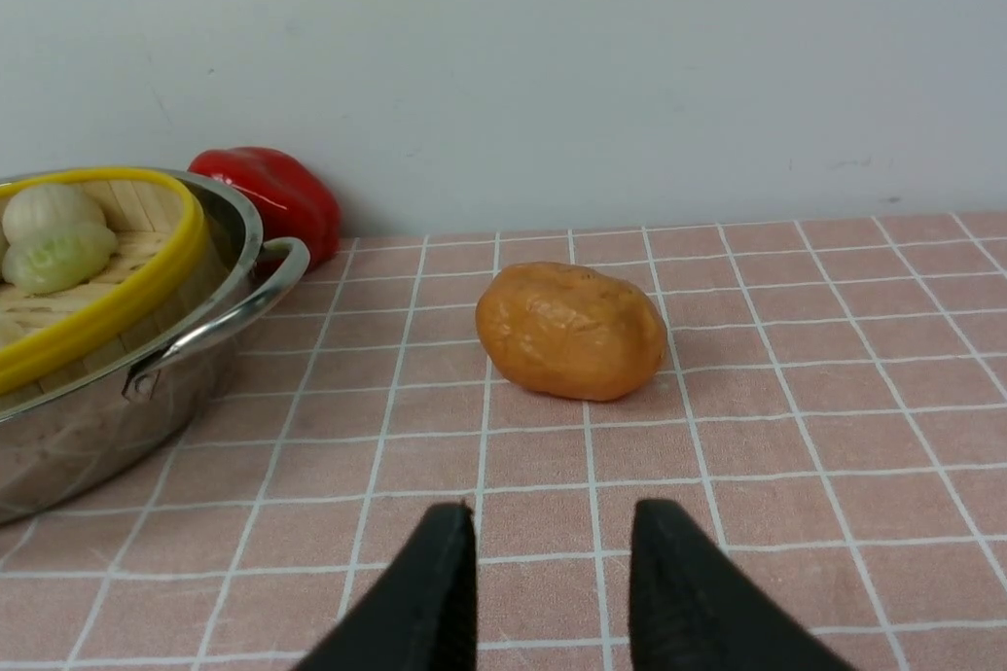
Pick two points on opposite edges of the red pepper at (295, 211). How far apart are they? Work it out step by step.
Real size ≈ 8.8 cm
Edge pixels: (224, 148), (337, 248)
Size in pixels = sqrt((337 - 224)^2 + (248 - 148)^2) = 151 px
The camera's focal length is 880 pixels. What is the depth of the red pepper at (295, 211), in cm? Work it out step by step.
Depth = focal length * real size / size in pixels = 880 * 8.8 / 151 = 51.3 cm
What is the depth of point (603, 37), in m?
0.510
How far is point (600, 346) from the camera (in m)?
0.380
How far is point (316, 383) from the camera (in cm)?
45.1
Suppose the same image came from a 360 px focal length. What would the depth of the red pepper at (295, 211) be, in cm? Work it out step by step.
Depth = focal length * real size / size in pixels = 360 * 8.8 / 151 = 21.0 cm
